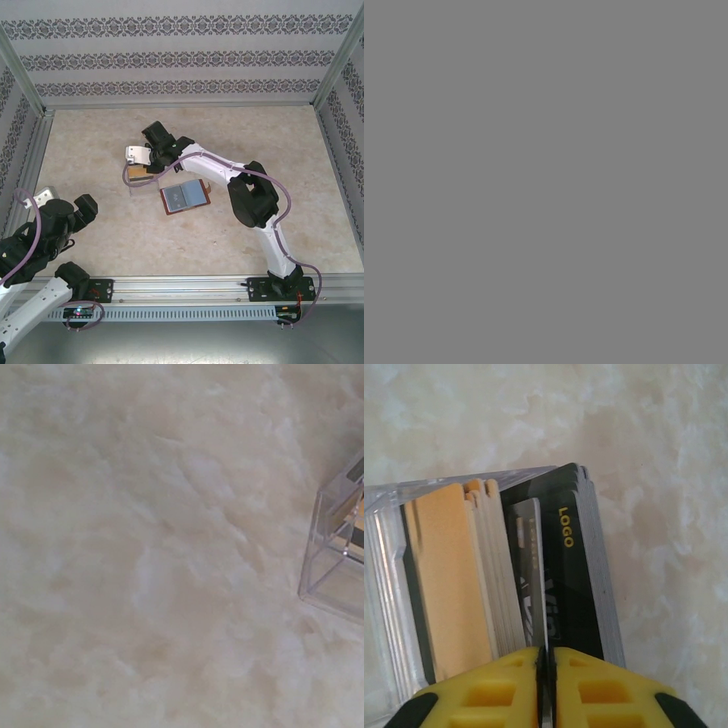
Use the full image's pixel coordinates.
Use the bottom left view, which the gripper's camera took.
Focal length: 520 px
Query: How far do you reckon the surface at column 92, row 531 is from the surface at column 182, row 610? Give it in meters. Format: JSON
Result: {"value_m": 0.075}
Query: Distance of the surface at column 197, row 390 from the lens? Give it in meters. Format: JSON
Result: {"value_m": 0.393}
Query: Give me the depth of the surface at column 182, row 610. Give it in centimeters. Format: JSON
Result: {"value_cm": 33.3}
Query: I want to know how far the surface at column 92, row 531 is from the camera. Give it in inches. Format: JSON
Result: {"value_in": 12.9}
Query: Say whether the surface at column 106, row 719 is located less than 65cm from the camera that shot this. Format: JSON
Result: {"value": true}
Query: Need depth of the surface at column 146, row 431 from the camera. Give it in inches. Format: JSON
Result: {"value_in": 14.4}
